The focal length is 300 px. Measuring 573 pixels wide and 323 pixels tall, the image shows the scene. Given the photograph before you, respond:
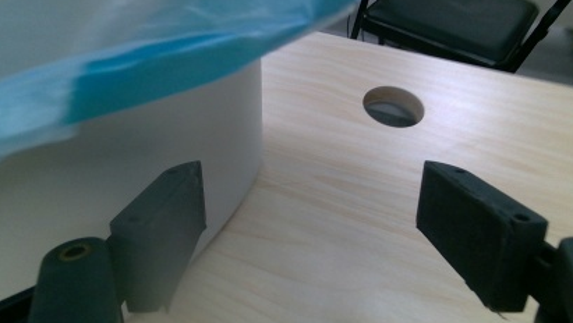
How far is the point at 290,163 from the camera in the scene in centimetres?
21.3

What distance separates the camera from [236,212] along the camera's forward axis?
189 mm

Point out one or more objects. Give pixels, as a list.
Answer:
- trash bin (130, 153)

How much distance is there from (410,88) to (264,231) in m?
0.181

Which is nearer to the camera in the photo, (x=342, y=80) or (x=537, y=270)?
(x=537, y=270)

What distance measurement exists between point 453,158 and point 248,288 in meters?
0.168

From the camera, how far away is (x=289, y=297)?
160mm

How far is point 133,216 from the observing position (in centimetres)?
6.9

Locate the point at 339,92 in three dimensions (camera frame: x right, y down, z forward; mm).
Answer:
(45, -59, 259)

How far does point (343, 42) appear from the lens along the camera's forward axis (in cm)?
30.5

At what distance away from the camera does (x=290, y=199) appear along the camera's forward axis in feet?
0.641

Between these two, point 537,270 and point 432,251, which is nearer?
point 537,270

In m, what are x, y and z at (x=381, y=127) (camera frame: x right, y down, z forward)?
(0.073, -0.027, 0.235)

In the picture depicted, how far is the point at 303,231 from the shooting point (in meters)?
0.182

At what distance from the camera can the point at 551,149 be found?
22.5 centimetres

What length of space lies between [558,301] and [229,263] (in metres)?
0.142

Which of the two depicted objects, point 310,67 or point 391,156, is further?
point 310,67

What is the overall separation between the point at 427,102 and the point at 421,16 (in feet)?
2.141
